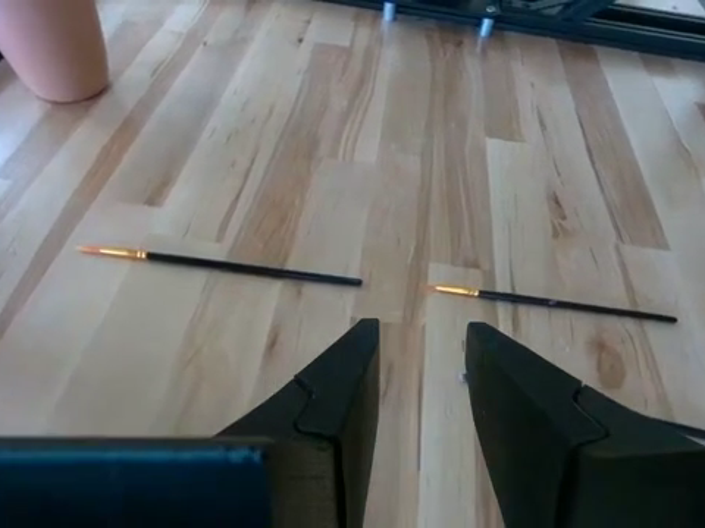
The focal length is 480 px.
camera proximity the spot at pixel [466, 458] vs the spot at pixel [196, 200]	The spot at pixel [466, 458].
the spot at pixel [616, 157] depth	39.2 cm.
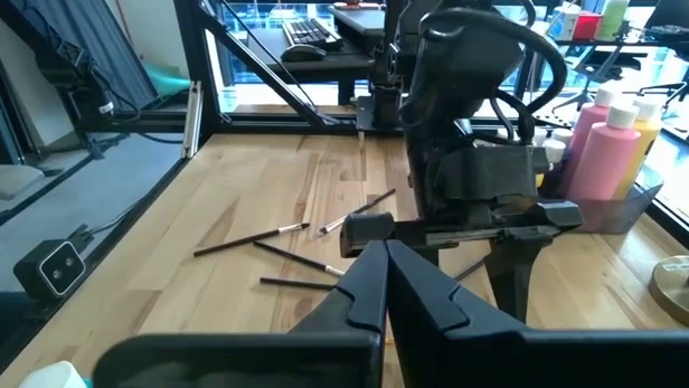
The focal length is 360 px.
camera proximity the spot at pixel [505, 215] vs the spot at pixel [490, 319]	The spot at pixel [490, 319].
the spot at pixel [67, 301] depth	38.4 cm.
